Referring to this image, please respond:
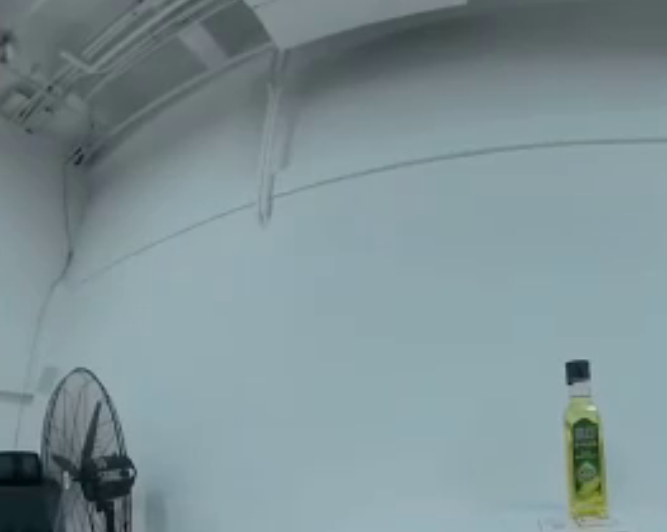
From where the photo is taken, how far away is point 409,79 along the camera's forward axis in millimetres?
1741

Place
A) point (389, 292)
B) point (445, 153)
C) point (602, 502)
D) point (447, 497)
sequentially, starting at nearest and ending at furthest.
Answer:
point (602, 502), point (447, 497), point (389, 292), point (445, 153)

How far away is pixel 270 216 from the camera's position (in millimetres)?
1722

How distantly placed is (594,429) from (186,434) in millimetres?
1539

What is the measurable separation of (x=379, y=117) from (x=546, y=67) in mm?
700

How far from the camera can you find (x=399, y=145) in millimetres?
1567

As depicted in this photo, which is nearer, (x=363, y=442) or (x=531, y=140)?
(x=363, y=442)

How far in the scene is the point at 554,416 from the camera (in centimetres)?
85.8

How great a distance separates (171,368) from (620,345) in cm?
169.6

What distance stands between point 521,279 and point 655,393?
533 mm

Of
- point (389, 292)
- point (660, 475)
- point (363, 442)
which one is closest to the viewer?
point (660, 475)

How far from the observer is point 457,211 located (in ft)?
4.283

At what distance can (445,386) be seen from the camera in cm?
105.9

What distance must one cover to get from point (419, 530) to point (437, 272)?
946 millimetres

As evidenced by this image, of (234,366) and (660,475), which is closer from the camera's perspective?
(660,475)

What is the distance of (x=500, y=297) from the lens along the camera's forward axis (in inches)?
43.04

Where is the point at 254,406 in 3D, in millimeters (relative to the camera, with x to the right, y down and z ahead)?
(-298, 468, 1383)

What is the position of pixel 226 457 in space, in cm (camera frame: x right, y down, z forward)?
(-42.8, 64.5, 137.0)

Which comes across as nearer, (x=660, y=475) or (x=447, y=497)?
(x=660, y=475)

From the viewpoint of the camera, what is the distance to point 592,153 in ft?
3.860

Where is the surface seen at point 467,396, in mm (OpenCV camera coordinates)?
(364, 360, 1011)

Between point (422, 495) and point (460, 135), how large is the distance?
127.3 cm

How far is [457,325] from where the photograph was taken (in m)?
1.122
